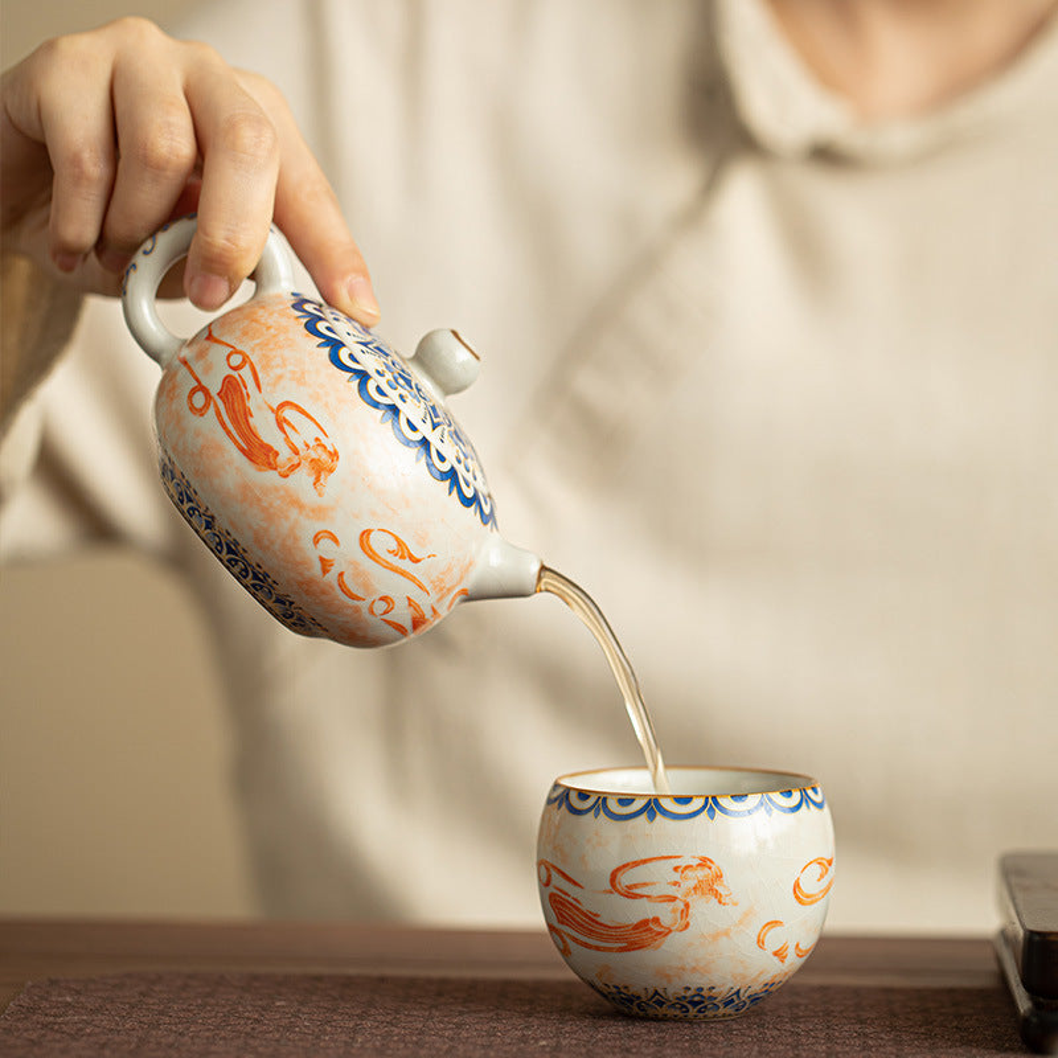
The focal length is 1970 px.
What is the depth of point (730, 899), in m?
0.463
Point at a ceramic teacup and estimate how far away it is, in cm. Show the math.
Pixel: (685, 884)
Endpoints: (540, 889), (831, 881)
Apparent span = sqrt((831 - 540)^2 + (889 - 881)^2) = 291 px
True span: about 6.9 cm
Depth = focal length * true span / apparent span = 1970 * 6.9 / 291 = 46.7 cm
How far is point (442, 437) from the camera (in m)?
0.476
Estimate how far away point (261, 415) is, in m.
0.457
